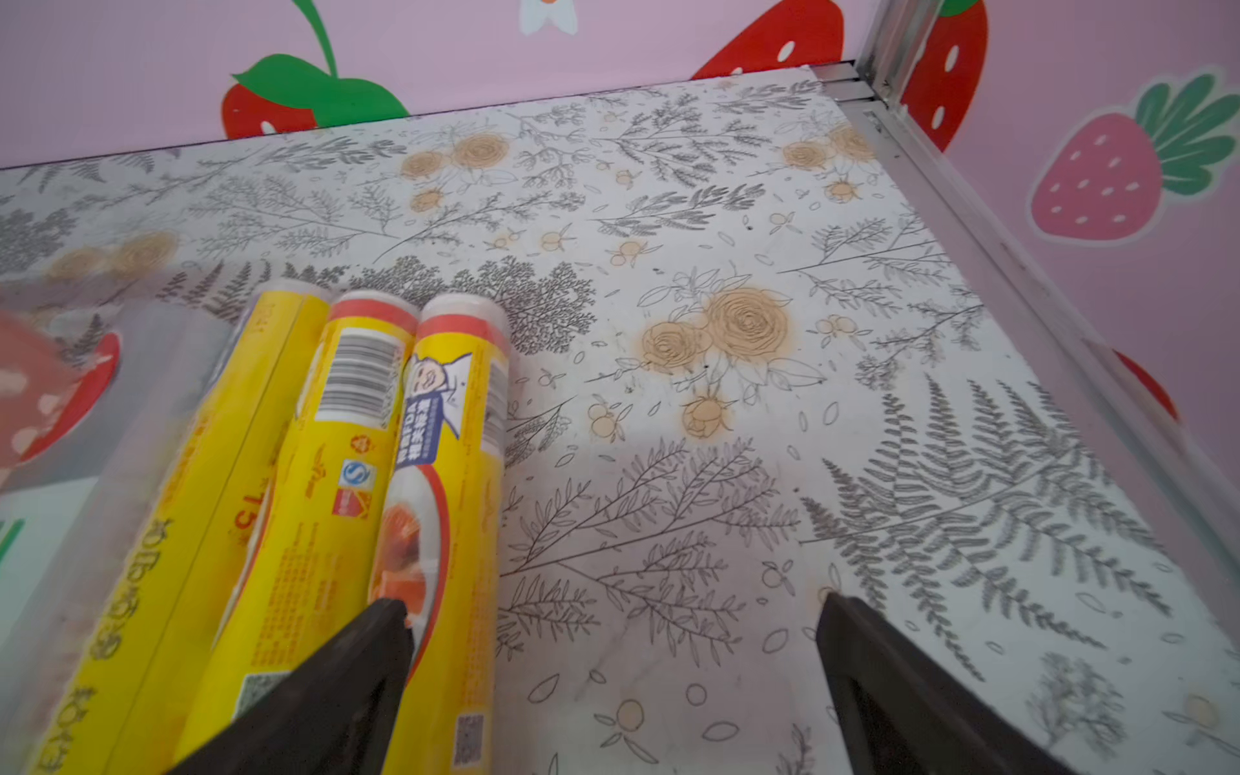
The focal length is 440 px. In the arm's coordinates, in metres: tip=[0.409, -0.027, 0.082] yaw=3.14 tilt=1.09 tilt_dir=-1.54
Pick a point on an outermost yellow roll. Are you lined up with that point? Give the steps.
Outermost yellow roll: at (144, 660)
Where the gripper would land, going straight down: (624, 660)
Error right in the image ≈ -0.135 m
Error up in the image ≈ -0.004 m
Image right, in the arm's axes = (cos(yaw), sin(yaw)) = (cos(3.14), sin(3.14)) = (-1.000, 0.002)
Image up, in the arm's axes = (-sin(yaw), cos(yaw)) = (-0.002, -1.000)
Move = error right · image right + error up · image up = -0.135 · (-1.000, 0.002) + (-0.004) · (-0.002, -1.000) = (0.135, 0.004) m
Goal = tip + move = (0.409, -0.027) + (0.135, 0.004) = (0.544, -0.023) m
Length of the move = √(0.135² + 0.004²) = 0.135 m
Lined up (within 0.02 m)? 0.135 ≥ 0.02, so no
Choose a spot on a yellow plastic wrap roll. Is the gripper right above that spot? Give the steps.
Yellow plastic wrap roll: at (436, 558)
Where the gripper would land, going straight down: (624, 660)
Error right in the image ≈ -0.055 m
Error up in the image ≈ 0.022 m
Image right, in the arm's axes = (cos(yaw), sin(yaw)) = (cos(3.14), sin(3.14)) = (-1.000, 0.002)
Image up, in the arm's axes = (-sin(yaw), cos(yaw)) = (-0.002, -1.000)
Move = error right · image right + error up · image up = -0.055 · (-1.000, 0.002) + 0.022 · (-0.002, -1.000) = (0.055, -0.022) m
Goal = tip + move = (0.409, -0.027) + (0.055, -0.022) = (0.464, -0.049) m
Length of the move = √(0.055² + (-0.022)²) = 0.059 m
Lined up (within 0.02 m)? 0.059 ≥ 0.02, so no
